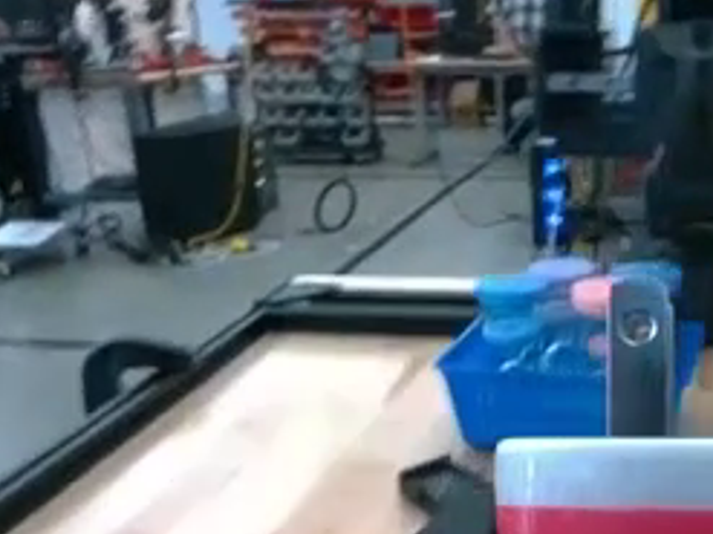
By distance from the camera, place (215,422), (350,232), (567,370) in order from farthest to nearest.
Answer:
(350,232) > (215,422) > (567,370)

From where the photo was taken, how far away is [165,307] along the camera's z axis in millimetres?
3791

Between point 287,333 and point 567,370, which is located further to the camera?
point 287,333

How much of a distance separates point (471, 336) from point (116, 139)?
15.699ft

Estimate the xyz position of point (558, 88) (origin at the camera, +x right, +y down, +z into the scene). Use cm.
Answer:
(11.7, -10.3, 54.0)

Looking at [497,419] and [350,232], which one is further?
[350,232]

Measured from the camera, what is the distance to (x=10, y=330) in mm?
3673

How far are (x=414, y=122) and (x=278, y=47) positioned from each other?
803mm

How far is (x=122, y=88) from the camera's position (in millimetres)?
4672

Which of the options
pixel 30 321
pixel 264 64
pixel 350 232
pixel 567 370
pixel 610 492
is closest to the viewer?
pixel 610 492

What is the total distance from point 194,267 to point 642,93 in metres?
3.920

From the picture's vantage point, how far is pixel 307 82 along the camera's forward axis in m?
5.201

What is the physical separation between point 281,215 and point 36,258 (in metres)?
1.119

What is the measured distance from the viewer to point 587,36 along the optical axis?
536 millimetres

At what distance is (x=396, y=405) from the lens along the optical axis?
64.4 cm

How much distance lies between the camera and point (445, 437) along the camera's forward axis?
0.588m

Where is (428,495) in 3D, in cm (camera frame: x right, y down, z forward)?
(3.8, 12.2, 49.6)

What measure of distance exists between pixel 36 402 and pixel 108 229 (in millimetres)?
1806

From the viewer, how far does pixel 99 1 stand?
15.852ft

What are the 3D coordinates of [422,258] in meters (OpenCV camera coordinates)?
(0.278, -0.034, 3.869)

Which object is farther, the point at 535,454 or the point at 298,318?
the point at 298,318

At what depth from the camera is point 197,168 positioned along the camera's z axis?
447.6 centimetres

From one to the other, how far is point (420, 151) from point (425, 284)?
455.1 cm
